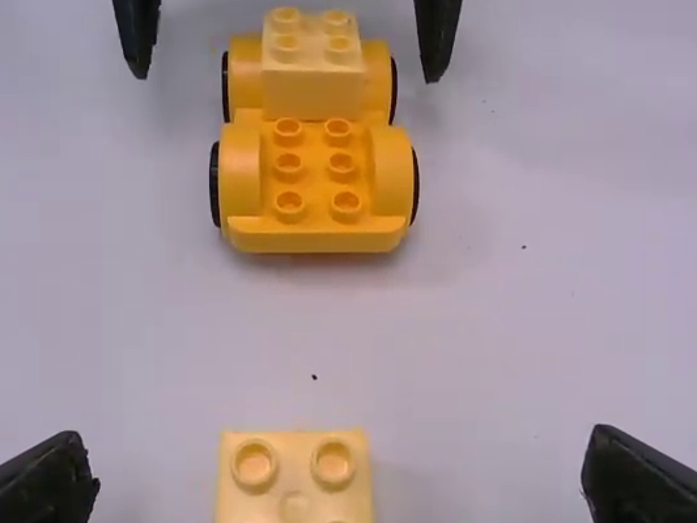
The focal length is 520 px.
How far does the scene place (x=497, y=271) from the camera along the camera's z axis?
16.8 centimetres

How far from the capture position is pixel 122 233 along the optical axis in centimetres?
16.2

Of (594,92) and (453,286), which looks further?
(594,92)

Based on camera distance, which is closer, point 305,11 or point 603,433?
point 603,433

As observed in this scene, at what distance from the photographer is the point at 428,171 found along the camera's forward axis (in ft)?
0.630

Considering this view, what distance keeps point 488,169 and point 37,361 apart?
162 millimetres

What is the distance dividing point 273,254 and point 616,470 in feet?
0.360

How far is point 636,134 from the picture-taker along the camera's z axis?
0.716 ft

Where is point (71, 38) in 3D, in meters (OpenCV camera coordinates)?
(-0.122, -0.098, 0.222)

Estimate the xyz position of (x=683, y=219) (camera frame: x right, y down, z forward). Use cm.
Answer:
(12.3, -1.6, 19.1)

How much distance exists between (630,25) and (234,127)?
23.7 centimetres

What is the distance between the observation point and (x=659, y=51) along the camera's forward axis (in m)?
0.262

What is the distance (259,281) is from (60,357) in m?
0.058

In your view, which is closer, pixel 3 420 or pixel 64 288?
pixel 3 420

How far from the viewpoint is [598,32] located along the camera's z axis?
267 millimetres

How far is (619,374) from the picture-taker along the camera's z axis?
149 mm

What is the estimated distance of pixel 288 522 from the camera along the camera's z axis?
0.321 feet

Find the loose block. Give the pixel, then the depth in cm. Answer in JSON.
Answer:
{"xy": [293, 506], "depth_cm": 10.0}
